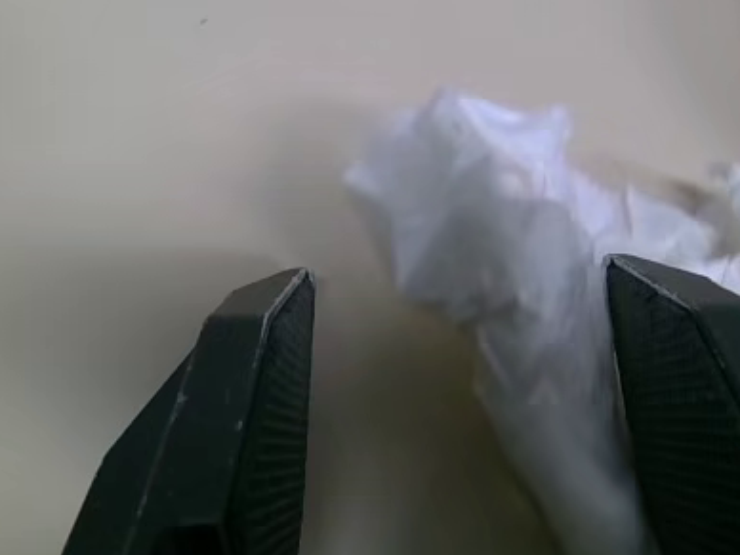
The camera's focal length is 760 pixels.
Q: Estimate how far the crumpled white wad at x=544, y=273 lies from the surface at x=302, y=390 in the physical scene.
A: 0.033 m
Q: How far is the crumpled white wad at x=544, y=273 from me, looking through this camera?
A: 0.092 m
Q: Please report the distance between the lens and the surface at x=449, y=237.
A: 0.099 m
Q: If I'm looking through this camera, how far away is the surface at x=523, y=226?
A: 0.094 m
